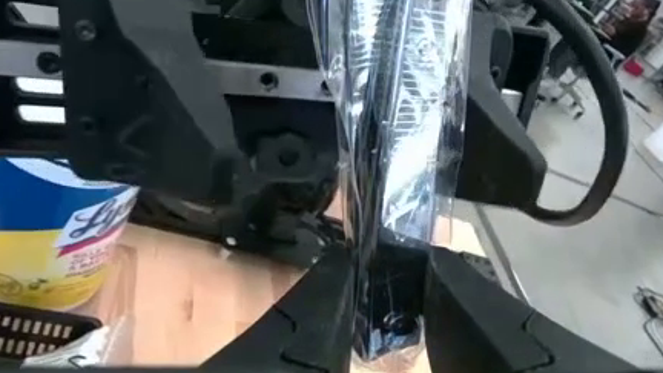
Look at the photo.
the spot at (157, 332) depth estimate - 46.0 cm
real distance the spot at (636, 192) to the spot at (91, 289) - 520.2 cm
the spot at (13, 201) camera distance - 33.2 cm
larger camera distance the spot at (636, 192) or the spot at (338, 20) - The spot at (636, 192)
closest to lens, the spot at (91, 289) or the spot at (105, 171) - The spot at (105, 171)
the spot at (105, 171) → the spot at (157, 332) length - 36.6 cm
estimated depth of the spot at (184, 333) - 47.2 cm
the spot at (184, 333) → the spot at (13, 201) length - 20.4 cm
